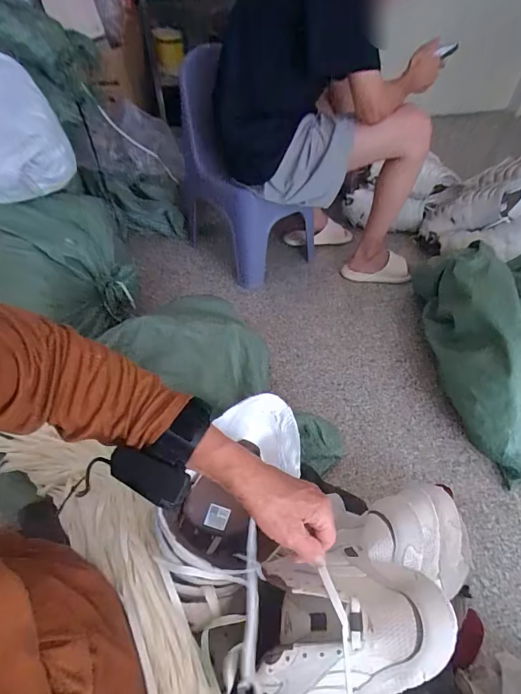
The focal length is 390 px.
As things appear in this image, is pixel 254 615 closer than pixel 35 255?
Yes

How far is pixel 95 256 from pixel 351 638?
1.039m

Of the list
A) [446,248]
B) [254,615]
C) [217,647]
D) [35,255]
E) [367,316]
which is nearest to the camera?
[254,615]

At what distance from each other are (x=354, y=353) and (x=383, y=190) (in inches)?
20.04

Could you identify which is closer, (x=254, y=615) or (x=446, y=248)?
(x=254, y=615)

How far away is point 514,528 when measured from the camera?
814 mm

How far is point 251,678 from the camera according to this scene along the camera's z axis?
33.1 cm

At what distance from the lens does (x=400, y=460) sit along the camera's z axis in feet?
3.108

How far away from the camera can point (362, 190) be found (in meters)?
1.484

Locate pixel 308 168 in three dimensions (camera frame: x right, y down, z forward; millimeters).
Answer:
(135, -468, 1098)

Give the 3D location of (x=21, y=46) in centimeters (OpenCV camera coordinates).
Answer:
(-75.0, -93.9, 142.4)

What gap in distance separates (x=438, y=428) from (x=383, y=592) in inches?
30.35

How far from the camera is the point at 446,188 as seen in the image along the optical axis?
5.097 ft

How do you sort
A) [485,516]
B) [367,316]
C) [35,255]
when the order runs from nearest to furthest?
[485,516] < [35,255] < [367,316]

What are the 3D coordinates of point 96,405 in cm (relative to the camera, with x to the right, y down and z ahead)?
(-13.9, 5.3, 33.7)

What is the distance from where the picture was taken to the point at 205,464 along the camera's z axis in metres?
0.340

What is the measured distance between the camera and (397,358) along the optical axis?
3.865 feet

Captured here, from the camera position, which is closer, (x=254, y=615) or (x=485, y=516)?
(x=254, y=615)

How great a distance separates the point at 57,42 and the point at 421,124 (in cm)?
116.0

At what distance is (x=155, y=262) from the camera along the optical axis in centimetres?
145.0

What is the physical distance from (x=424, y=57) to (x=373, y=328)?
28.38 inches

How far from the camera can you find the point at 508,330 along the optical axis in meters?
0.918

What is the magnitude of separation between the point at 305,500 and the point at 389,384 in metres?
0.837
